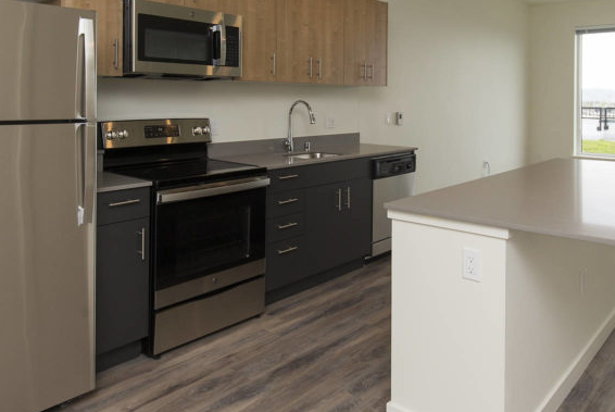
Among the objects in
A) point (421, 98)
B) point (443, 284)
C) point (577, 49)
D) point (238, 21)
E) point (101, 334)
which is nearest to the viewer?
point (443, 284)

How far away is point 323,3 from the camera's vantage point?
4.04 metres

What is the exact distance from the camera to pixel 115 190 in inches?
102

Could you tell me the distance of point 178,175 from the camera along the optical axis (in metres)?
2.94

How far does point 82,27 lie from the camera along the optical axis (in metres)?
2.24

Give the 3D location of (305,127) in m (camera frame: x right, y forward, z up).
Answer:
(-0.01, 4.52, 0.65)

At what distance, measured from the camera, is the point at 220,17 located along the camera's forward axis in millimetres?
3218

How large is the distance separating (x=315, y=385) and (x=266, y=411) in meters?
0.30

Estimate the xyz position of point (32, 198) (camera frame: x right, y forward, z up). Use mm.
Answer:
(-1076, 2187, 36)

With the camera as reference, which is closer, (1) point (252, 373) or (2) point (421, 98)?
(1) point (252, 373)

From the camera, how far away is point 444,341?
7.01 ft

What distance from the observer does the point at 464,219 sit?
6.41 feet

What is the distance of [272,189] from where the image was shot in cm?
345

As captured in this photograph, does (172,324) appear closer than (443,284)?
No

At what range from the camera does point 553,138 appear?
832 cm

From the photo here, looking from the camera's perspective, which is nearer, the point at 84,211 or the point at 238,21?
the point at 84,211

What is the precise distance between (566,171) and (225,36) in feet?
7.19

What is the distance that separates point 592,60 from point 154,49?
728 cm

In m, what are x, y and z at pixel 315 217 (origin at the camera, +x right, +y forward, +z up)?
(0.06, 3.80, -0.07)

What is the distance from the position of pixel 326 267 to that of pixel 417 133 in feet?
8.07

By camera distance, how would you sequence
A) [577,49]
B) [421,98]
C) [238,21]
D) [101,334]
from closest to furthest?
1. [101,334]
2. [238,21]
3. [421,98]
4. [577,49]

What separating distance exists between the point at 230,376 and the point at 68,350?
745 mm

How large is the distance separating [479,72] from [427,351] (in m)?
5.57
